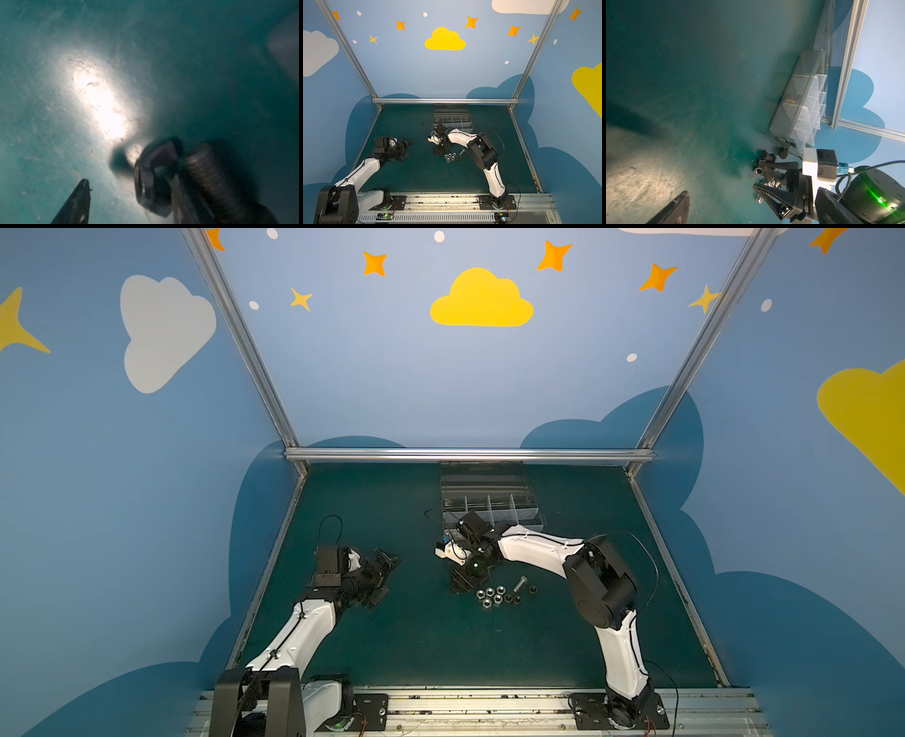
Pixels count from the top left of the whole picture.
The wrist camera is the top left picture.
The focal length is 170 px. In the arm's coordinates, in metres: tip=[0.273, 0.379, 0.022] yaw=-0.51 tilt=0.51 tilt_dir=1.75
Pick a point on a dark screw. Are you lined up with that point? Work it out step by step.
Dark screw: pixel (212, 181)
Spot straight below the gripper: (135, 193)
Offset right in the picture ≈ 0.037 m
Offset up in the picture ≈ 0.017 m
Picture right, in the arm's axes = (cos(yaw), sin(yaw)) = (cos(-0.51), sin(-0.51)) = (0.873, -0.488)
Picture up, in the arm's axes = (-sin(yaw), cos(yaw)) = (0.488, 0.873)
Move = offset right * picture right + offset up * picture up = 0.037 * (0.873, -0.488) + 0.017 * (0.488, 0.873) = (0.041, -0.003) m
New position = tip + move = (0.273, 0.379) + (0.041, -0.003) = (0.314, 0.376) m
Distance to move = sqrt(0.041^2 + (-0.003)^2) = 0.041 m
Lined up (within 0.02 m)? 0.041 >= 0.02, so no
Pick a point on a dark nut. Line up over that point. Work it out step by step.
Dark nut: pixel (152, 185)
Spot straight below the gripper: (135, 193)
Offset right in the picture ≈ 0.010 m
Offset up in the picture ≈ 0.007 m
Picture right, in the arm's axes = (cos(yaw), sin(yaw)) = (cos(-0.51), sin(-0.51)) = (0.873, -0.488)
Picture up, in the arm's axes = (-sin(yaw), cos(yaw)) = (0.488, 0.873)
Move = offset right * picture right + offset up * picture up = 0.010 * (0.873, -0.488) + 0.007 * (0.488, 0.873) = (0.012, 0.001) m
New position = tip + move = (0.273, 0.379) + (0.012, 0.001) = (0.285, 0.380) m
Distance to move = sqrt(0.012^2 + 0.001^2) = 0.012 m
Lined up to begin with (within 0.02 m)? 0.012 < 0.02, so yes
